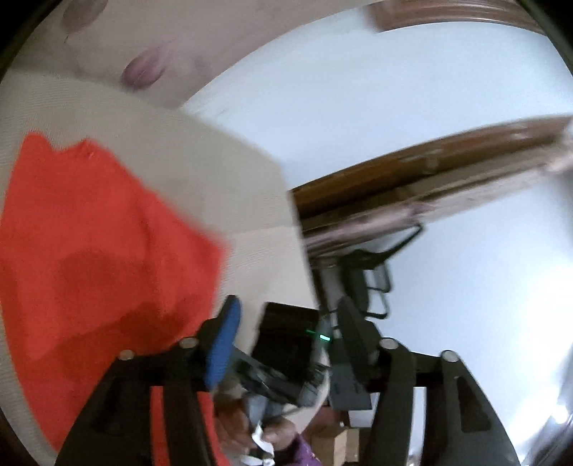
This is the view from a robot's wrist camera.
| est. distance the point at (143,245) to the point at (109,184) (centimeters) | 7.5 |
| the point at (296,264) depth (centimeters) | 49.6 |
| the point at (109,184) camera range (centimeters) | 16.1 |
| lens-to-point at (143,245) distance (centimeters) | 17.9 |
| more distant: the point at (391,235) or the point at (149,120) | point at (391,235) |
